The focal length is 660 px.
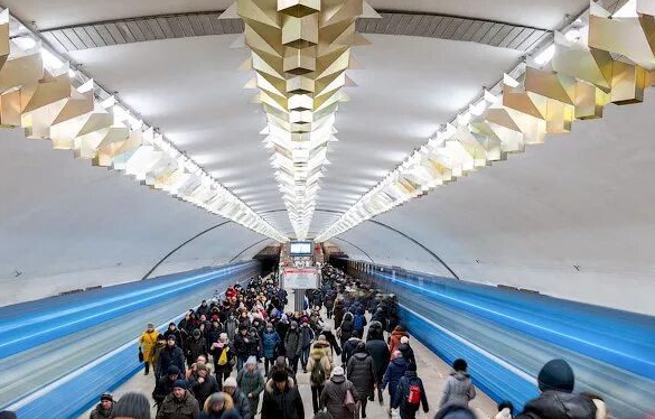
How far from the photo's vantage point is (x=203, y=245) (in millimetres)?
28001

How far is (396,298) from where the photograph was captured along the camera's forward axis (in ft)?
87.9

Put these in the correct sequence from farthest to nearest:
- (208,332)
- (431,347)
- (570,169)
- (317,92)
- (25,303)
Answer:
(431,347), (208,332), (25,303), (570,169), (317,92)

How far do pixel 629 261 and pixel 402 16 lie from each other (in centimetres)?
597

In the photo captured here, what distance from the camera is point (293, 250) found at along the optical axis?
42436 mm

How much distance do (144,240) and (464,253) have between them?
29.6 ft

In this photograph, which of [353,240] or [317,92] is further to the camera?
[353,240]

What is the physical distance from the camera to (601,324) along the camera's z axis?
8765 millimetres

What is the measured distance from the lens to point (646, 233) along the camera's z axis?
29.0 ft

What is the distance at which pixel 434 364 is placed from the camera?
19041 mm

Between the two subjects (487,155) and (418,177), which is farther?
(418,177)

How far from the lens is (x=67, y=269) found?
13.8 m

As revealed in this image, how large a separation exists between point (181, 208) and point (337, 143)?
588 centimetres

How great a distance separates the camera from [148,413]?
313cm

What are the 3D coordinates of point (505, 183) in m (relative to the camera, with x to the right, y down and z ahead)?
(2.88, -0.40, 11.01)

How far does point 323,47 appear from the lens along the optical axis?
415cm

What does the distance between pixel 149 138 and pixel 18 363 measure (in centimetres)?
421

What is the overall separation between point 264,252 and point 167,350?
177 feet

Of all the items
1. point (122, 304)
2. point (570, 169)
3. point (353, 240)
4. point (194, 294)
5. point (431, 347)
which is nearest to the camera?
point (570, 169)

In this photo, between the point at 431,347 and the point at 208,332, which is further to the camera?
the point at 431,347

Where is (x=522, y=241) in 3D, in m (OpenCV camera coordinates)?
(3.90, 0.67, 13.52)

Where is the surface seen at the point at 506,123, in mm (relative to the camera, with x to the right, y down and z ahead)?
(1696, -799, 6507)

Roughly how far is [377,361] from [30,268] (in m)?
6.53
